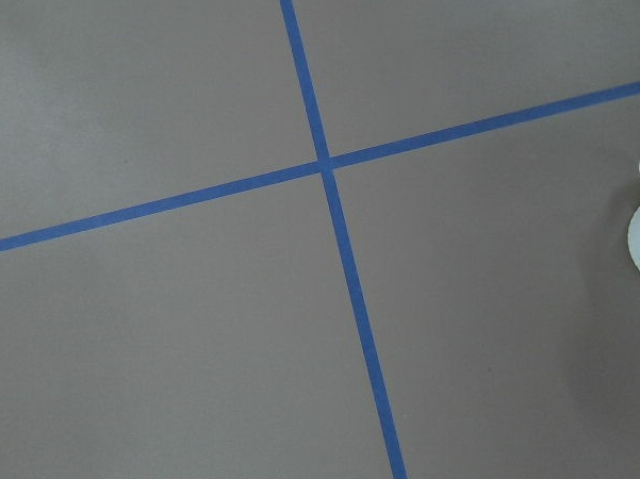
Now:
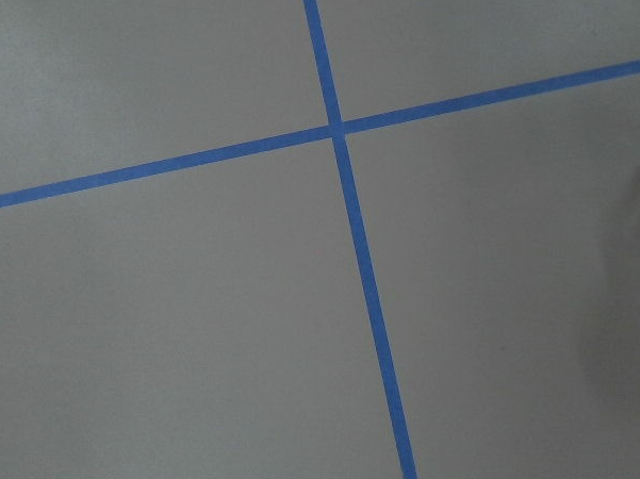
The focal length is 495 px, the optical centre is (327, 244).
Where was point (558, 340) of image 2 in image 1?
[544, 359]
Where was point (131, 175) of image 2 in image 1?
[133, 214]
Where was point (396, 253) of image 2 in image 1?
[385, 281]
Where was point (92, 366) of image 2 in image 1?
[99, 397]
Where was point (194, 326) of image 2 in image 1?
[195, 356]
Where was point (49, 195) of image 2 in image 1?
[56, 235]
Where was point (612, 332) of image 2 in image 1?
[597, 351]
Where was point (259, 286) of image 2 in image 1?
[255, 316]
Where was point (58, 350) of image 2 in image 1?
[67, 383]
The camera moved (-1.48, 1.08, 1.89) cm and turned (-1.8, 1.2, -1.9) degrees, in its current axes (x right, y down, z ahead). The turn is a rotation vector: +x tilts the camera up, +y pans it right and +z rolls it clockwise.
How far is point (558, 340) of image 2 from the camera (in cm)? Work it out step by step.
Same point in image 1: (544, 359)
Lens distortion: small
Without the rotation = (544, 359) rotated by (1.8, -1.2, 1.9) degrees = (527, 349)
Parallax in x = 527 - 558 = -31 px
Pixels from centre = 527 - 327 = 200 px
Depth = (focal length * move right - pixels from centre * move ahead) / parallax = (495 * (-1.48) - 200 * 1.89) / (-31) = (-732.6 - 378) / (-31) = -1110.6 / (-31) = 35.8 cm
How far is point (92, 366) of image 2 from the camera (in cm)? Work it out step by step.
Same point in image 1: (99, 397)
Lens distortion: small
Without the rotation = (99, 397) rotated by (1.8, -1.2, 1.9) degrees = (84, 374)
Parallax in x = 84 - 92 = -8 px, too small to triangulate
Depth by eye ≈ 37.1 cm
